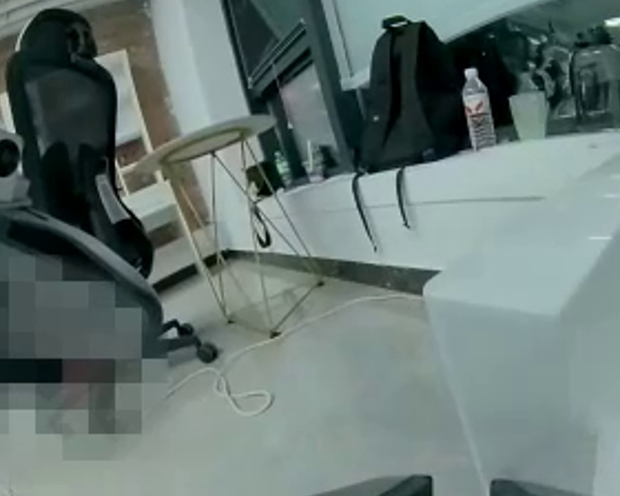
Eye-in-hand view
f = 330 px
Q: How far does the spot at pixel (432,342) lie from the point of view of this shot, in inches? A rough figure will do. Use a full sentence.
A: In camera coordinates, the spot at pixel (432,342) has a depth of 29 inches.
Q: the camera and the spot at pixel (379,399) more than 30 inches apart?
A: No.
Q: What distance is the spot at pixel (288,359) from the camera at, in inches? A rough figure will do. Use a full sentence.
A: The spot at pixel (288,359) sits 37 inches from the camera.
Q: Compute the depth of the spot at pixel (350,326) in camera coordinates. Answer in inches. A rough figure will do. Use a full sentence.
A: The range from the camera to the spot at pixel (350,326) is 39 inches.
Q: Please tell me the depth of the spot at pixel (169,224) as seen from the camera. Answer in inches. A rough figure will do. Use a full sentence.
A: From the lens, the spot at pixel (169,224) is about 124 inches away.
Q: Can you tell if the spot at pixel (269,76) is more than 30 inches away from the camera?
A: Yes.
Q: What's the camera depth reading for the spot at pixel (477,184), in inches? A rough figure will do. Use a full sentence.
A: The spot at pixel (477,184) has a depth from the camera of 26 inches.
